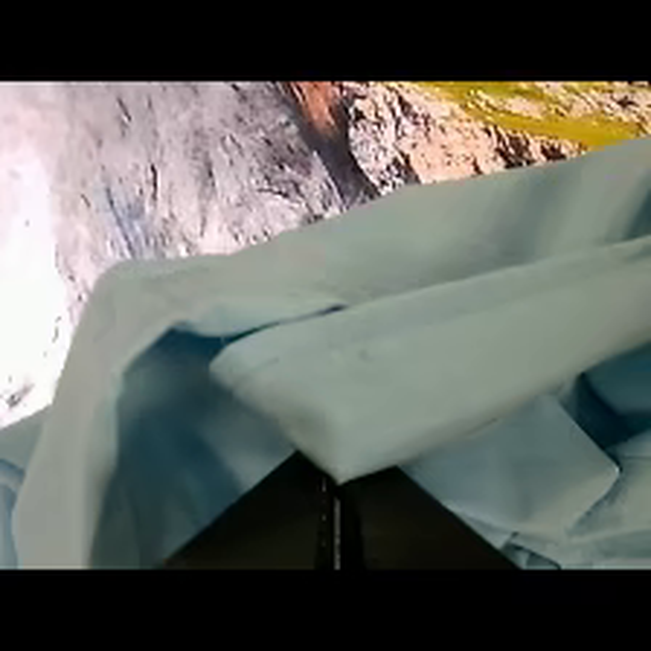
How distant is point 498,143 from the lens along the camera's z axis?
0.356m

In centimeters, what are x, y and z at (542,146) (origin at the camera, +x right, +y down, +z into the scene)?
(12.1, -9.7, 35.9)

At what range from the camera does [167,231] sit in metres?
0.326

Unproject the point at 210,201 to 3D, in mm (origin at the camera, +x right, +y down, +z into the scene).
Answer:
(-46, -63, 331)

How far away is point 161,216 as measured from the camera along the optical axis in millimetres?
326

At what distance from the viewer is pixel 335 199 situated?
1.116 feet

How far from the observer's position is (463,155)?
0.353m

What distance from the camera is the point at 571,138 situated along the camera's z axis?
360mm

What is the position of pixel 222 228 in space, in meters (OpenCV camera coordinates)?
(-0.040, -0.050, 0.331)

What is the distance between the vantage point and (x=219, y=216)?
33.1 cm

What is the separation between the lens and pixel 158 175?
0.328 m

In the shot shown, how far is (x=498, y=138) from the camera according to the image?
0.357m
